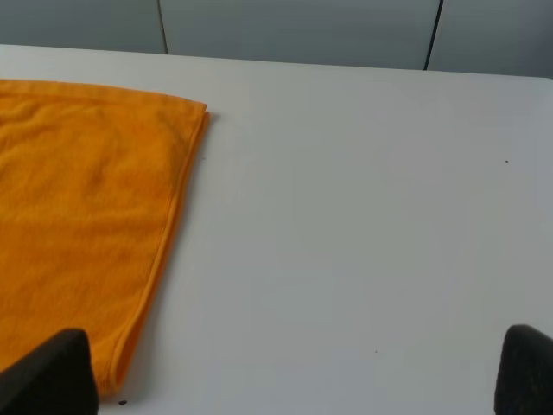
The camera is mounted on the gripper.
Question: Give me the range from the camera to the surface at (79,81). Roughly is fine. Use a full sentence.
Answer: The distance from the camera to the surface at (79,81) is 60 centimeters.

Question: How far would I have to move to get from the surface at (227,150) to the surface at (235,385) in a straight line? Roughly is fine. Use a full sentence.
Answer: From the surface at (227,150) to the surface at (235,385) it is 24 centimeters.

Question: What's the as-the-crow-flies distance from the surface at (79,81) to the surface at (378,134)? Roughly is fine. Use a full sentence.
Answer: A straight line from the surface at (79,81) to the surface at (378,134) would be 34 centimeters long.

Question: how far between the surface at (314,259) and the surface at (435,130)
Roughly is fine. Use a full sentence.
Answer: The 3D distance between the surface at (314,259) and the surface at (435,130) comes to 22 centimeters.

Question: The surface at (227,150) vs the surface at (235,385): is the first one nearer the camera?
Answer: no

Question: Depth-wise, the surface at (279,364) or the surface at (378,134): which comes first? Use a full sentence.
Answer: Of the surface at (279,364) and the surface at (378,134), the camera is closer to the surface at (279,364).

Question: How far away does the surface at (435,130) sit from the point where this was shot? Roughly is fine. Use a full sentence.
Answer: Measured from the camera, the surface at (435,130) is 56 centimeters away.

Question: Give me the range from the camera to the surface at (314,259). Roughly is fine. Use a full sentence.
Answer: The surface at (314,259) appears at a camera distance of 44 centimeters.

